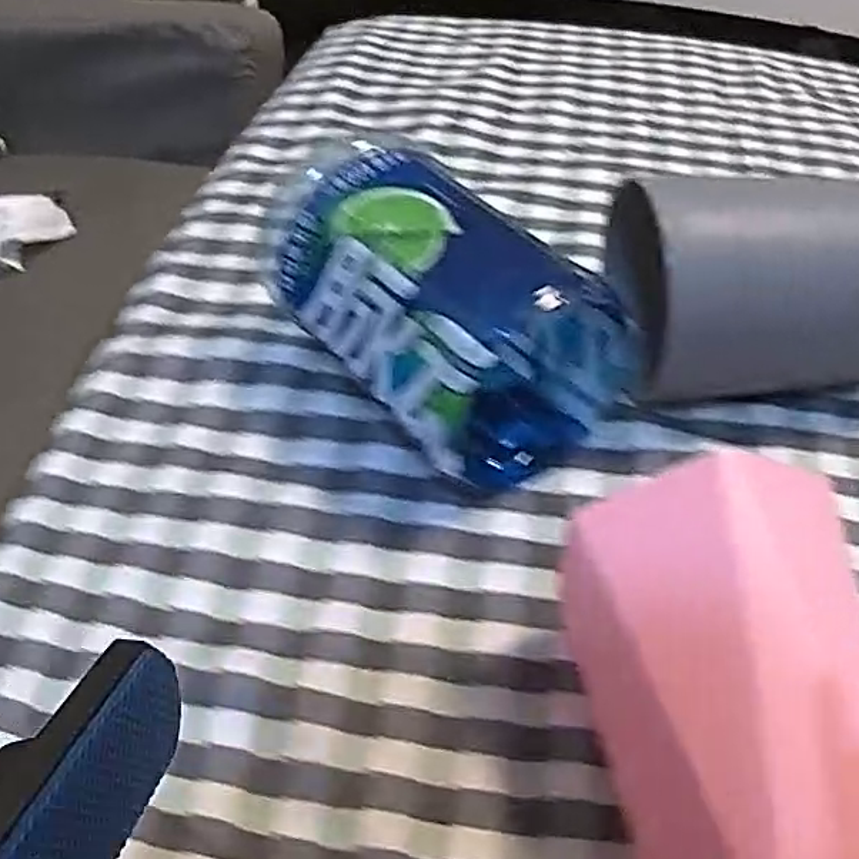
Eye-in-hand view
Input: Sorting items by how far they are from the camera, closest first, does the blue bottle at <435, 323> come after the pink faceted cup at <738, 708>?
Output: Yes
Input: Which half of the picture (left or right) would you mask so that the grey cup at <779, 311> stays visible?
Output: Left
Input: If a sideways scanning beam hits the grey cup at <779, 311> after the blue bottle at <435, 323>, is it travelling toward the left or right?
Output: Right
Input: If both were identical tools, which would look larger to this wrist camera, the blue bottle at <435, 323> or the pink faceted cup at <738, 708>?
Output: The pink faceted cup
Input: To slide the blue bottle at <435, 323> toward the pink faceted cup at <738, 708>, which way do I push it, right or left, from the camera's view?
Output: Right
